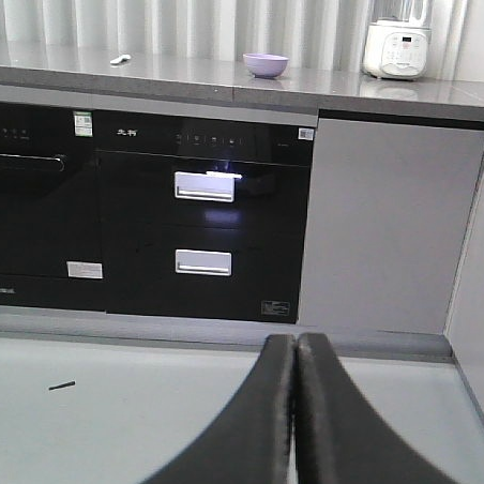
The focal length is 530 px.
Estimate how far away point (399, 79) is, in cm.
181.6
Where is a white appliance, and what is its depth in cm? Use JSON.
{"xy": [399, 34], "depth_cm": 172.8}
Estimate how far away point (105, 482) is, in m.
1.210
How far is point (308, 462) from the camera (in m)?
0.089
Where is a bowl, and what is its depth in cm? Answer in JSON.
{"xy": [263, 64], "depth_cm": 152.9}
